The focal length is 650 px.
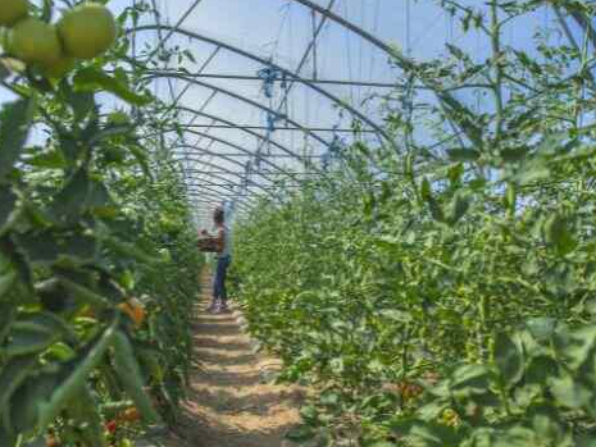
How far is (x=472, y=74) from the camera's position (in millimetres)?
1594

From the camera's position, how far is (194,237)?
7.16 m

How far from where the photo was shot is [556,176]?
56.2 inches

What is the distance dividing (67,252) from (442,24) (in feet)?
25.2

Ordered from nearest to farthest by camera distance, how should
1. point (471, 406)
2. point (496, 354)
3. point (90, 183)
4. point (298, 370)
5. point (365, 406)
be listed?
point (90, 183) < point (496, 354) < point (471, 406) < point (365, 406) < point (298, 370)

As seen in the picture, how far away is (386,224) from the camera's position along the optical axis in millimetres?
2323

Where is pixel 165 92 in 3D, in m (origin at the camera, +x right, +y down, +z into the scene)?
(-2.12, -2.09, 10.46)

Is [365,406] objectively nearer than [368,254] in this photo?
Yes

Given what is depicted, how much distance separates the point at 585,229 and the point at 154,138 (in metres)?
2.21

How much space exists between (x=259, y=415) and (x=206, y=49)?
6.98 meters

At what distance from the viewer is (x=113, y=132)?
0.77 metres

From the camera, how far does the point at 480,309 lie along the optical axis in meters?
1.27

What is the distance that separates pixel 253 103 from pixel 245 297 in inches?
174

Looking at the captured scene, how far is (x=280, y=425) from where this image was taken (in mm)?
3561

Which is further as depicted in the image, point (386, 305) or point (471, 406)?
point (386, 305)

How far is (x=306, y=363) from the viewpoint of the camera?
8.54 feet

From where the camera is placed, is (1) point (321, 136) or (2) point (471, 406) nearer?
(2) point (471, 406)

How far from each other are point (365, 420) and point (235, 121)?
1118 centimetres

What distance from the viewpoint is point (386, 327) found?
6.70 feet

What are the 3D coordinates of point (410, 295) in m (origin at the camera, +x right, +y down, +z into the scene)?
(0.28, 0.18, 1.65)

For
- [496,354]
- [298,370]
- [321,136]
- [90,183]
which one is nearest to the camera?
[90,183]

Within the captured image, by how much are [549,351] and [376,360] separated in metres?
1.07

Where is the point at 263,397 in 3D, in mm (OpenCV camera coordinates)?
(-224, 1122, 4165)
